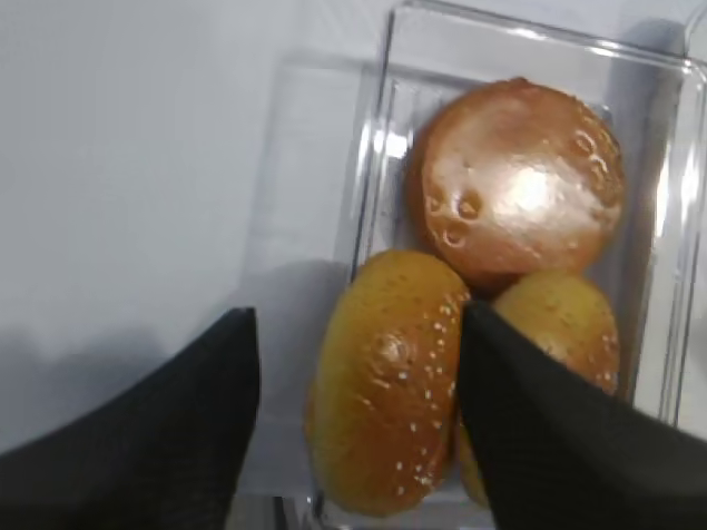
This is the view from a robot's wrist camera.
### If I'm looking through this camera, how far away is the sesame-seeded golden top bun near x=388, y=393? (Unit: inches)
roughly 6.3 in

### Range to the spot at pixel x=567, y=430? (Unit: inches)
roughly 2.8 in

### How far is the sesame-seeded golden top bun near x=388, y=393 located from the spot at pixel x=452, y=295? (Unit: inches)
roughly 1.6 in

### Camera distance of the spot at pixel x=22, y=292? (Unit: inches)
roughly 8.1 in

